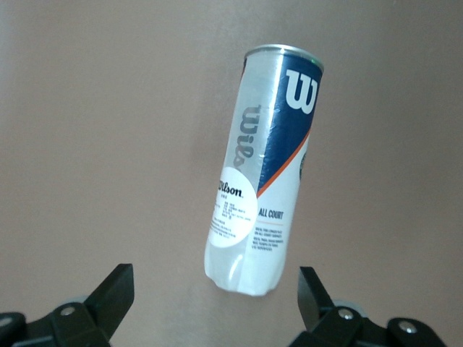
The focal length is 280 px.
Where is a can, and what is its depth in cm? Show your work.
Position in the image: (244, 254)
Edge pixels: (237, 291), (286, 45)
Apparent span = sqrt((286 - 237)**2 + (291 - 45)**2) = 251 px
True span ~ 20.9 cm
Depth = focal length * true span / apparent span = 280 * 20.9 / 251 = 23.3 cm
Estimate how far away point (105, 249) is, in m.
0.31
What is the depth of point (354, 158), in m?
0.30
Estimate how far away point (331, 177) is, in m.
0.30
